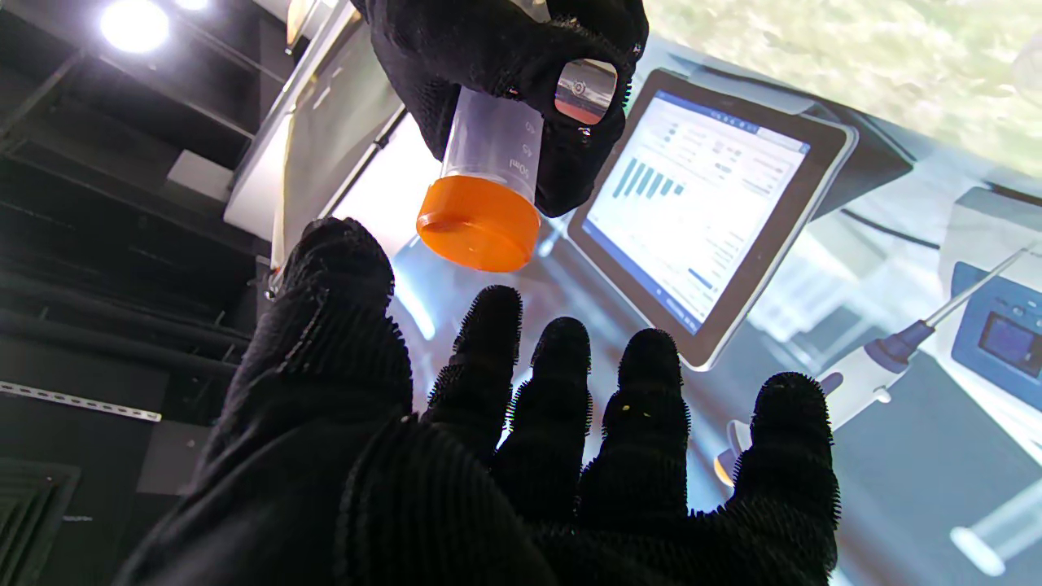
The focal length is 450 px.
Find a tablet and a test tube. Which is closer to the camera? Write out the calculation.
Tablet: at (721, 165), depth ≈ 71.1 cm
Test tube: at (1004, 534), depth ≈ 38.5 cm
Comparison: 38.5 < 71.1
Closer: test tube
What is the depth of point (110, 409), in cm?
194.0
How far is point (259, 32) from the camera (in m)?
4.405
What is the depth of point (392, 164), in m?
1.381
